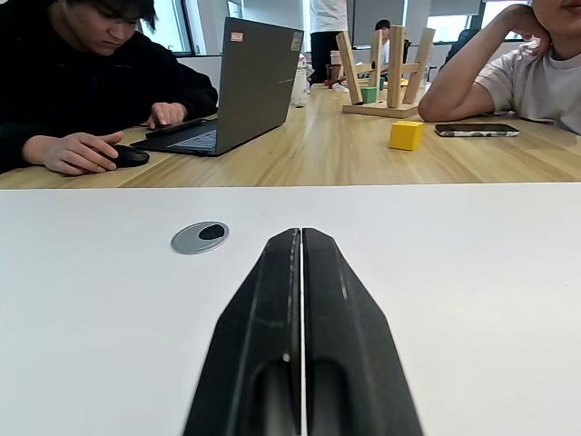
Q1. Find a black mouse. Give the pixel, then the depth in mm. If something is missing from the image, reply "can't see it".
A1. (126,155), 492 mm

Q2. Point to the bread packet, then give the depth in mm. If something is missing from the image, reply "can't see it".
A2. can't see it

